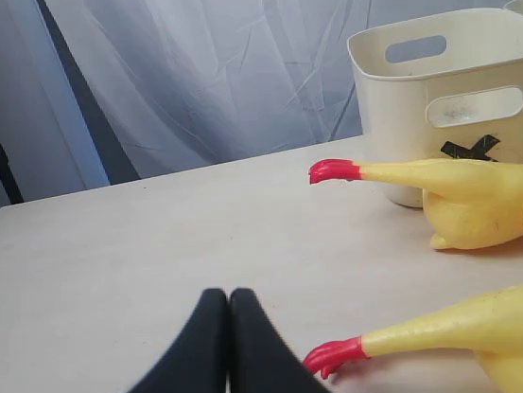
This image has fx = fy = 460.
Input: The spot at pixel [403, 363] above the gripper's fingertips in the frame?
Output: No
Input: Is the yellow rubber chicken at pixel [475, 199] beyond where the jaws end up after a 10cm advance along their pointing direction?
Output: Yes
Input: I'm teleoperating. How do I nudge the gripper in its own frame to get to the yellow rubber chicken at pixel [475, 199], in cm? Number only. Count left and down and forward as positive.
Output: -20, 6, 25
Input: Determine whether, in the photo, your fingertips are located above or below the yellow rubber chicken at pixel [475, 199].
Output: Below
